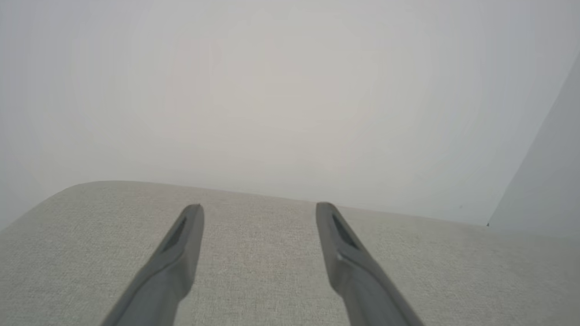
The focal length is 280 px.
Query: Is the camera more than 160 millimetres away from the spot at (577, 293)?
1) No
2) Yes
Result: 2
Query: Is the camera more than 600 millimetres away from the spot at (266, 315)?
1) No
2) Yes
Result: 1
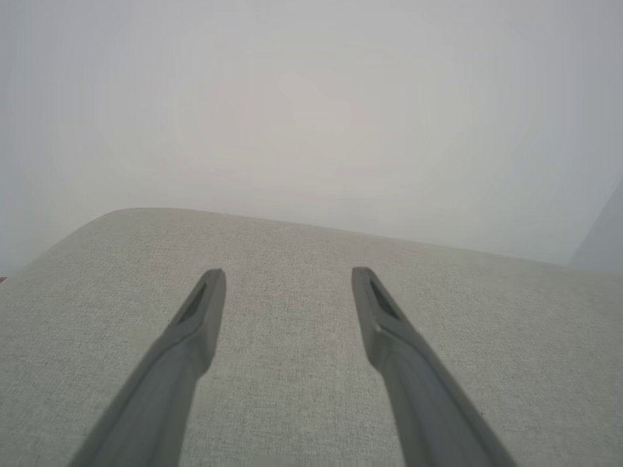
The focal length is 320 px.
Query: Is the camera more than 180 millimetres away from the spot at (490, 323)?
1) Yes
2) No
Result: 1
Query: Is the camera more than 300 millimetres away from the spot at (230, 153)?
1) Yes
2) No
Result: 1
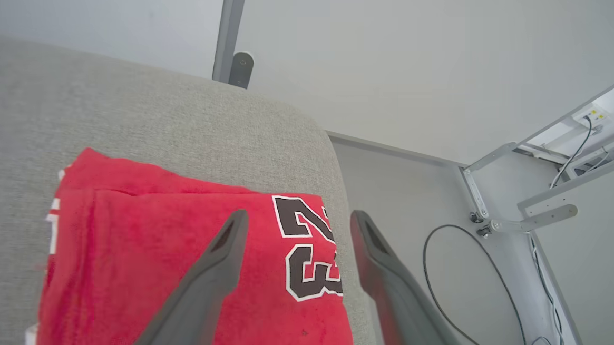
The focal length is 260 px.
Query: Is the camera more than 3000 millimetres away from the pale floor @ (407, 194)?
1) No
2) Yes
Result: 1
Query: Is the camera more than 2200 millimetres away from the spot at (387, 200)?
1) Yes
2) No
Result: 2
